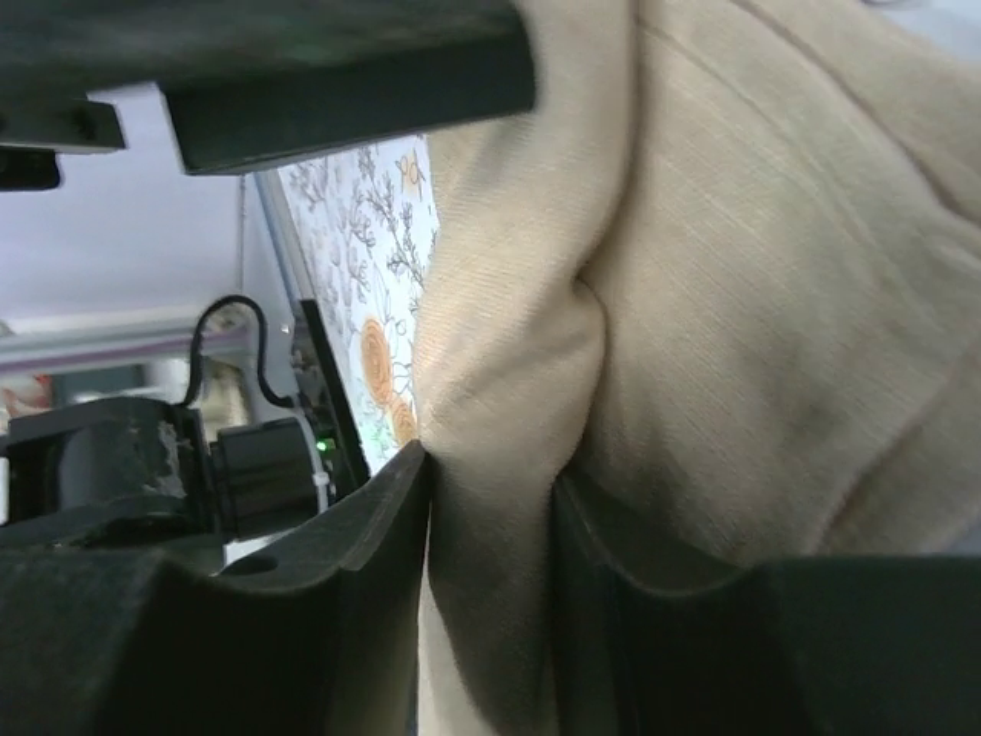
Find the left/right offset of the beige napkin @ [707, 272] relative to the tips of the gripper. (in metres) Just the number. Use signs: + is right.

0.038

